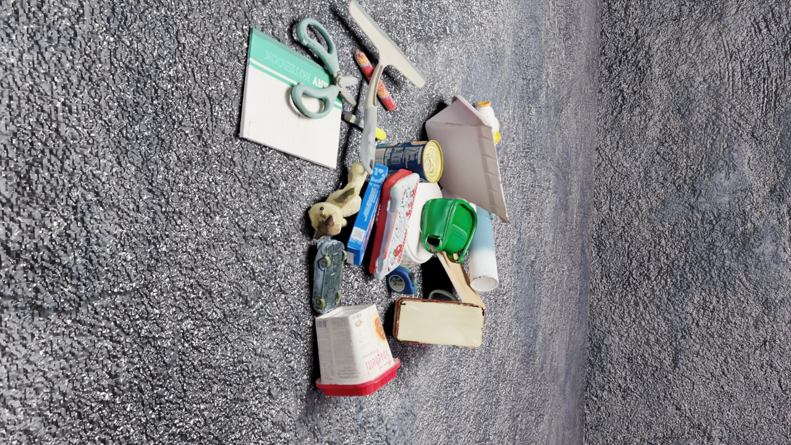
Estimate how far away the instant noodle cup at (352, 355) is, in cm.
91.0
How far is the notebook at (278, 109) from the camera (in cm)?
82.8
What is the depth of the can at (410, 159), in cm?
102.0
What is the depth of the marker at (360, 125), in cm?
98.2
